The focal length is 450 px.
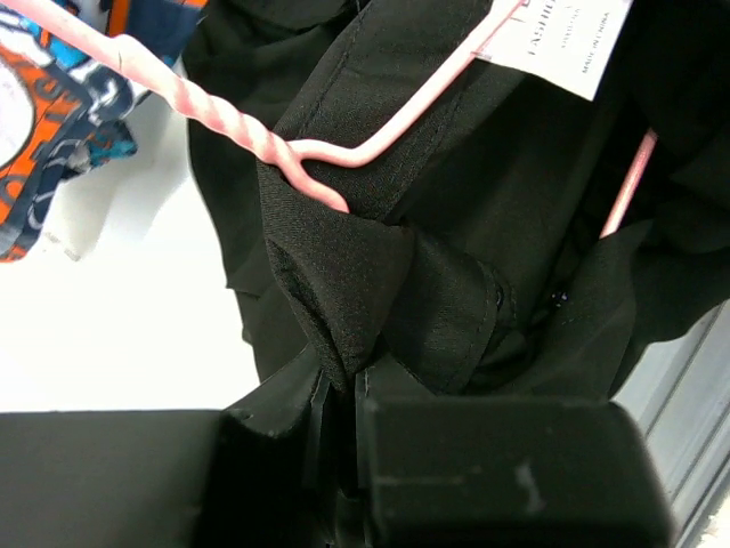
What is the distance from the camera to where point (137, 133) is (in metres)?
0.368

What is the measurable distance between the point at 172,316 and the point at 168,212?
85mm

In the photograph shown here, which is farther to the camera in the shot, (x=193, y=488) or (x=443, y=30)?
(x=443, y=30)

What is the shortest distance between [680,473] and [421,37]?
0.299 m

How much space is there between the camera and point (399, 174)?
11.9 centimetres

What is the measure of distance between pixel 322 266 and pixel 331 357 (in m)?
0.021

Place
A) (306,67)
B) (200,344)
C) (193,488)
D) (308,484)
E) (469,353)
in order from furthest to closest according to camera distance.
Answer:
(200,344) > (306,67) > (469,353) > (308,484) > (193,488)

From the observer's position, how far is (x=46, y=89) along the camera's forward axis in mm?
227

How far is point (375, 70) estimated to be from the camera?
4.68 inches

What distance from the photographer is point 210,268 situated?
1.157 feet

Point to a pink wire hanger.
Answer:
(342, 155)

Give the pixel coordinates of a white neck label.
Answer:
[561,41]

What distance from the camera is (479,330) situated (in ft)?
0.512

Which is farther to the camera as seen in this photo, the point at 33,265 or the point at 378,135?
the point at 33,265

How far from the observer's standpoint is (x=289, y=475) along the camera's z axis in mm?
58

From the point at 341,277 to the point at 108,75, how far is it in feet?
0.573

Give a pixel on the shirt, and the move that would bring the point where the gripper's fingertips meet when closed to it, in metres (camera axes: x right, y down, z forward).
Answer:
[342,284], offset (0.000, -0.015, -0.047)

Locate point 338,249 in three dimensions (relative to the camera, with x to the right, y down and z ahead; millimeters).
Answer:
(-7, -7, 102)

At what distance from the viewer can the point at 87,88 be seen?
0.650 ft

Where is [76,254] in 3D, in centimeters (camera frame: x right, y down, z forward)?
(-26.1, -2.3, 39.5)
